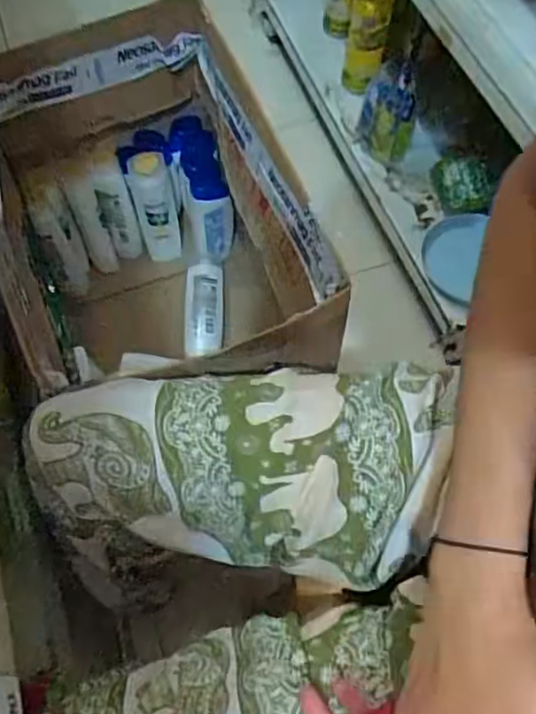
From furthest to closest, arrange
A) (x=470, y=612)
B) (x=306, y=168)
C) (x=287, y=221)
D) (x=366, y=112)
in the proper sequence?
(x=306, y=168), (x=366, y=112), (x=287, y=221), (x=470, y=612)

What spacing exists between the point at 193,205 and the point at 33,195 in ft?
0.700

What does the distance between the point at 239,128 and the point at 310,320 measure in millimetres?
263

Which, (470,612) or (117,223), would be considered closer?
(470,612)

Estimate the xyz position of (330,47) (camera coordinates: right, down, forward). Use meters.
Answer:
(0.125, -0.634, 1.341)

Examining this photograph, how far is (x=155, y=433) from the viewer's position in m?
0.458

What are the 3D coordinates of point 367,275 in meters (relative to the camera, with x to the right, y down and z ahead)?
(0.193, -0.160, 1.270)

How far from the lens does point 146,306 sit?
99.3 cm

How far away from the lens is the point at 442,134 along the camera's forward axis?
1259 millimetres

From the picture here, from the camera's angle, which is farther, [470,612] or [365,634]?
[365,634]

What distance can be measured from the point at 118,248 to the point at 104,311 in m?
0.098

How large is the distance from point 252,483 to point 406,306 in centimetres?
89.8

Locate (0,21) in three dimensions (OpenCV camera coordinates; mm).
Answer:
(-916, -1147, 2182)

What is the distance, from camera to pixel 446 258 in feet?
3.690

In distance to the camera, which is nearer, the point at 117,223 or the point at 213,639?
the point at 213,639

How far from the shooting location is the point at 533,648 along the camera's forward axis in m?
0.326

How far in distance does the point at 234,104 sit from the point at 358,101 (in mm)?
690

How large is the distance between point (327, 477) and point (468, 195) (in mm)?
833

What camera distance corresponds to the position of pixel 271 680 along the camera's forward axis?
0.425 meters

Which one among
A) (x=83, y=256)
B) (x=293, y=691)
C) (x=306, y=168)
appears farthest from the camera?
(x=306, y=168)

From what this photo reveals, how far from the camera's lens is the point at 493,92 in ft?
2.965

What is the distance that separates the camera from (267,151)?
0.671m

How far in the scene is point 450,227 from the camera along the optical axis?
1.152 metres
